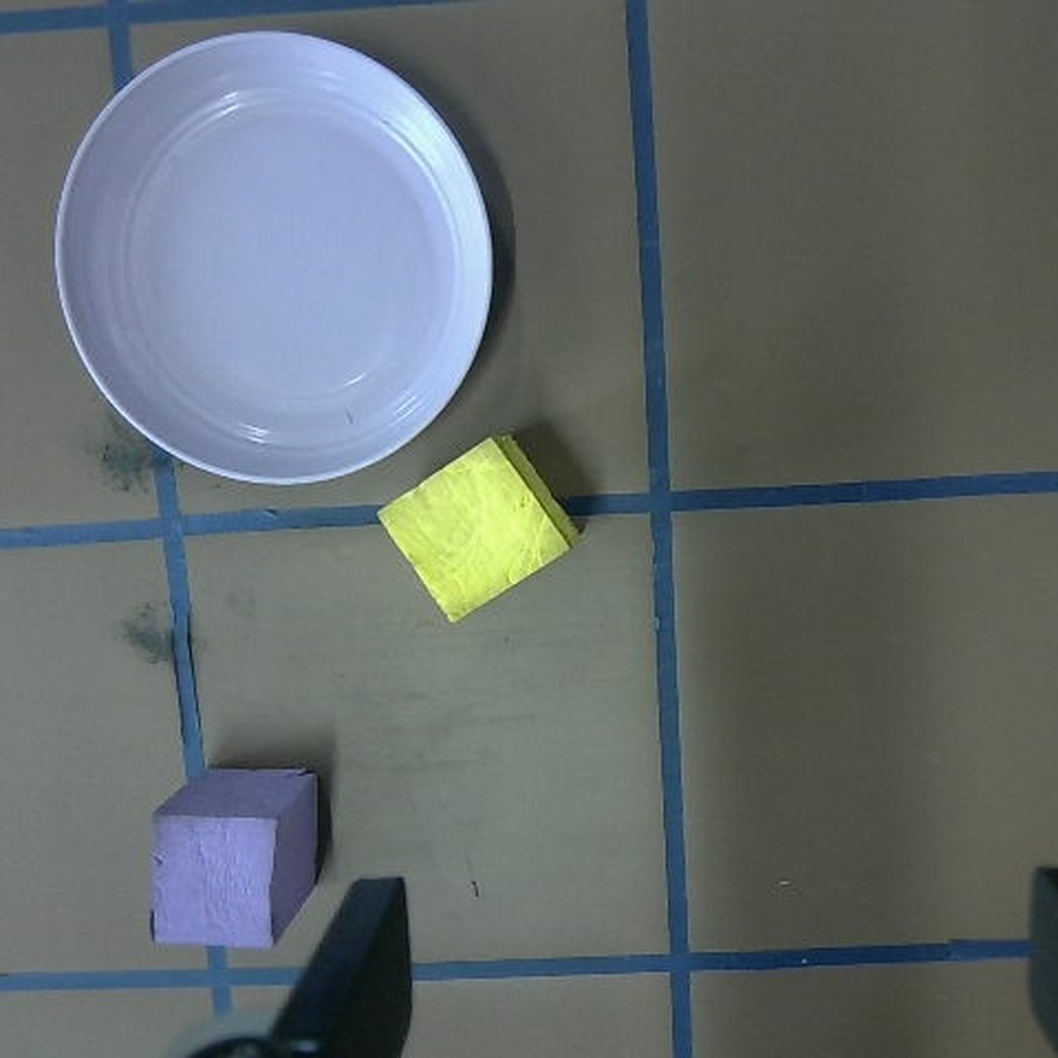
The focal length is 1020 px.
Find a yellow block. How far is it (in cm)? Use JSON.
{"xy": [477, 530], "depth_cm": 43.9}
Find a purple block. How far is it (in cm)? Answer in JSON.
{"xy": [239, 854], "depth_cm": 45.9}
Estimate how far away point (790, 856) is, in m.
0.515
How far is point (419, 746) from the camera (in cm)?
51.2
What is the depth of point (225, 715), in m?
0.513
